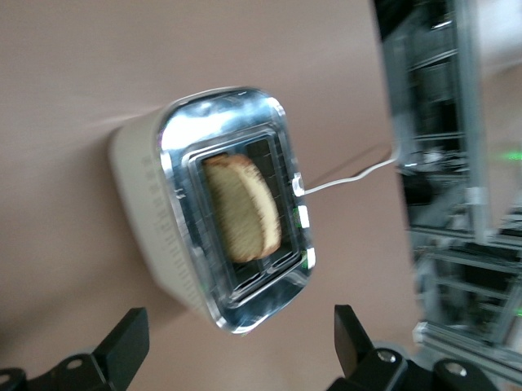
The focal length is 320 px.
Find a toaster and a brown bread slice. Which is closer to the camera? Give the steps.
Toaster: at (163, 235), depth ≈ 32.8 cm
Brown bread slice: at (245, 208), depth ≈ 29.3 cm
Compare the depths: 29.3 < 32.8
Answer: brown bread slice
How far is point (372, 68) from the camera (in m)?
0.755
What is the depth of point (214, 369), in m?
0.521
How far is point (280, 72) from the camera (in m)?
0.577
